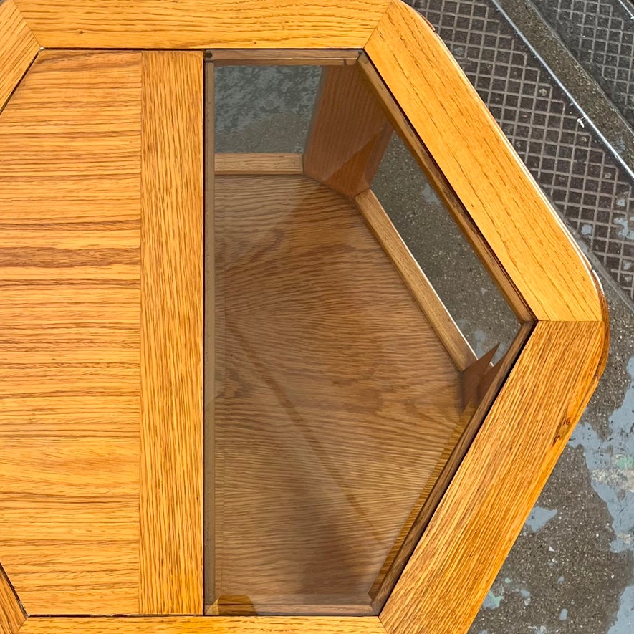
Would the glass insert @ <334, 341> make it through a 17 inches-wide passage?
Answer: yes
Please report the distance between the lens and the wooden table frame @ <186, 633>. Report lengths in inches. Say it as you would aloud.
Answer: thirty-three inches
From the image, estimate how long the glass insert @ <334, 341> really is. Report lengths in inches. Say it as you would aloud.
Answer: eighteen inches
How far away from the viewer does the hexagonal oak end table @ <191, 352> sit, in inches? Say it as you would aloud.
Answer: thirty-four inches
